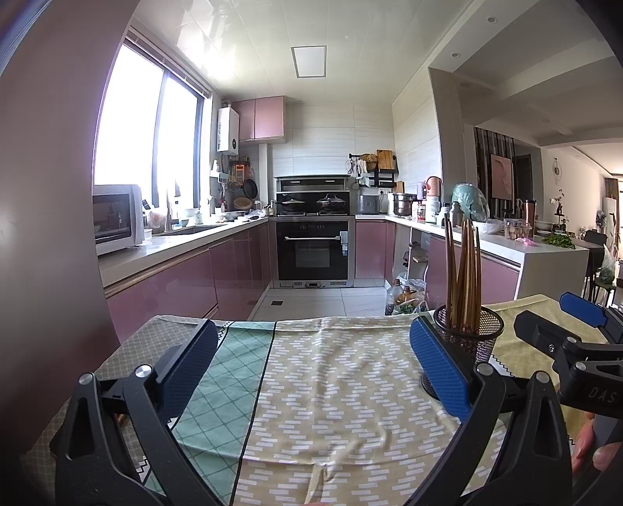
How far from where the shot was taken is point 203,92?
190.5cm

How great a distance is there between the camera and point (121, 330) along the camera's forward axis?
47.7 centimetres

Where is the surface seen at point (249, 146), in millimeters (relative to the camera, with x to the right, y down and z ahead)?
(-832, -1358, 2821)

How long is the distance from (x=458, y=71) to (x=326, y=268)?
8.859 feet

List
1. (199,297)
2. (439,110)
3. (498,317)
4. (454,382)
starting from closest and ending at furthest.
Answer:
1. (454,382)
2. (498,317)
3. (199,297)
4. (439,110)

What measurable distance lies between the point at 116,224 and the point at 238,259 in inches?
39.00

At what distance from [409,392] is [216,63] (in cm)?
253.2

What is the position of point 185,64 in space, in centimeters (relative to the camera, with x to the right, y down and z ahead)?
(-112.4, -164.9, 138.9)

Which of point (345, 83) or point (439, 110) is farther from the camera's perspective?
point (345, 83)

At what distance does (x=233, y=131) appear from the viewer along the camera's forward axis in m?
2.402

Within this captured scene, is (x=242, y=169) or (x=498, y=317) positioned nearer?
(x=498, y=317)

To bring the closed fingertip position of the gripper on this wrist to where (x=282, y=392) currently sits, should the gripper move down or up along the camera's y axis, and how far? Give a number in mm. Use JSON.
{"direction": "down", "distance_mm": 137}

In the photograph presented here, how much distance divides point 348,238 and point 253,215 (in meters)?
1.011

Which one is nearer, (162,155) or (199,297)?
(199,297)

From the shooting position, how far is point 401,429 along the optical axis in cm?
18.5

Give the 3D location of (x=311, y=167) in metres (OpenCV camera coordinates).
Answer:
(-0.026, -1.067, 2.912)

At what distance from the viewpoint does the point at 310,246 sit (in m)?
2.554

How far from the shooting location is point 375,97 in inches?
98.98

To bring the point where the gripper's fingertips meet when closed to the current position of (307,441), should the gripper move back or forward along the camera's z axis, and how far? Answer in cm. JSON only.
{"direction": "forward", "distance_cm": 5.0}

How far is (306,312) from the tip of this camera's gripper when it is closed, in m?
2.016

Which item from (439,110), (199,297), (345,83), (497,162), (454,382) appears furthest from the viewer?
(497,162)

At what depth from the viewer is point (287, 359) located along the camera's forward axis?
1.062ft

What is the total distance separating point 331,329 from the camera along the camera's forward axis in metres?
0.397

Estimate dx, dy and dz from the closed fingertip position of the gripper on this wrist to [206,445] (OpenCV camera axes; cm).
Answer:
(-10.5, 15.7, 3.1)

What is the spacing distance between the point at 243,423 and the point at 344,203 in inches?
102.41

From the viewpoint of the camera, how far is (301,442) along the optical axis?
0.180m

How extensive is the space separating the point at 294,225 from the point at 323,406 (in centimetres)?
233.0
